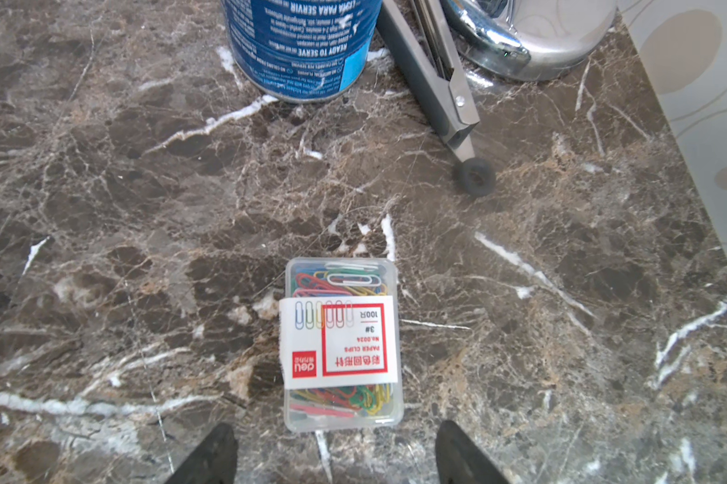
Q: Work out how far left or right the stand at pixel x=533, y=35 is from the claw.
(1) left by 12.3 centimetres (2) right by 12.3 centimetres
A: (2) right by 12.3 centimetres
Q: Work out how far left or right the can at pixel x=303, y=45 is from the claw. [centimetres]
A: Left by 1.7 centimetres
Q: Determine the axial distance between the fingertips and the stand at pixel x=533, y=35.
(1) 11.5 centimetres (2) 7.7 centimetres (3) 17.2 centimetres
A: (3) 17.2 centimetres
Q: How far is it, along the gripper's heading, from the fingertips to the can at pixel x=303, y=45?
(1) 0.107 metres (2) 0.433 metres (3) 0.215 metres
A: (1) 0.107 metres
